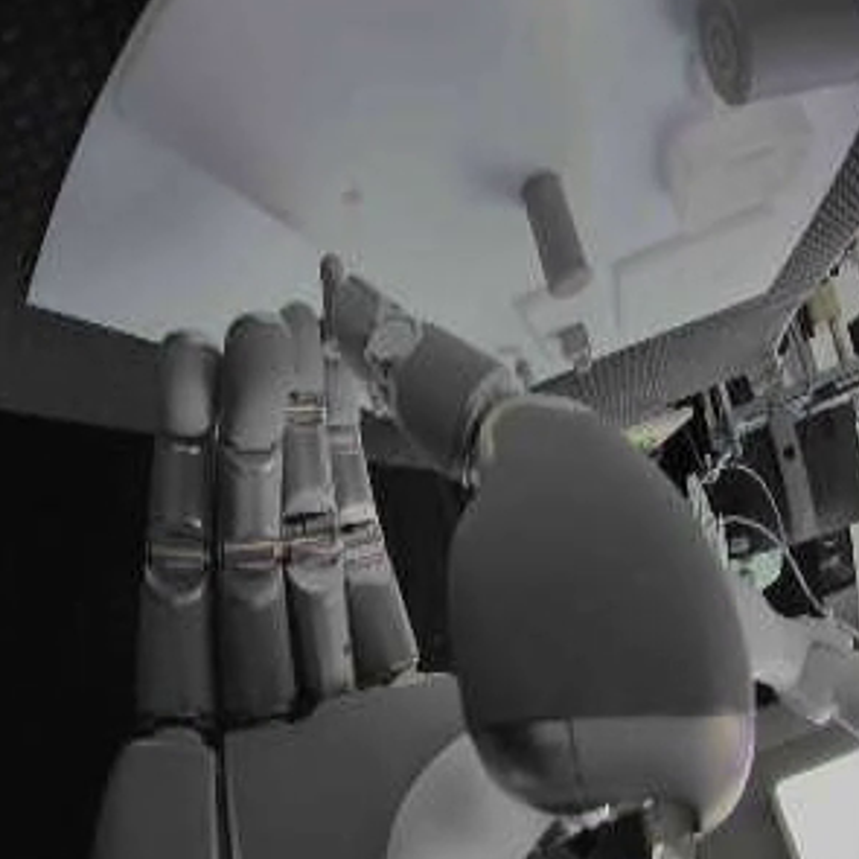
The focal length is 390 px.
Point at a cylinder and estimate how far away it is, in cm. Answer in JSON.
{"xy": [551, 222], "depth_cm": 12.9}
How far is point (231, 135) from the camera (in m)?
0.092
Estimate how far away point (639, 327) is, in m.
0.310
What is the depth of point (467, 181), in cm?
13.4
